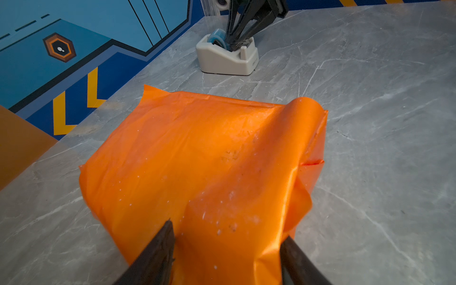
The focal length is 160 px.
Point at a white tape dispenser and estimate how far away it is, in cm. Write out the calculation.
Location: (221, 61)
Opposite edges: (195, 49), (258, 54)
Size in the image = √((258 - 195)² + (54 - 49)²) = 63 px
Actual size ≈ 12.0 cm
Distance from the camera = focal length × actual size / size in the image = 160 × 12.0 / 63 = 30.5 cm
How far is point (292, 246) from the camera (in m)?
0.074
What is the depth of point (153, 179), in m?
0.120
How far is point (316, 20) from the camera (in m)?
0.353
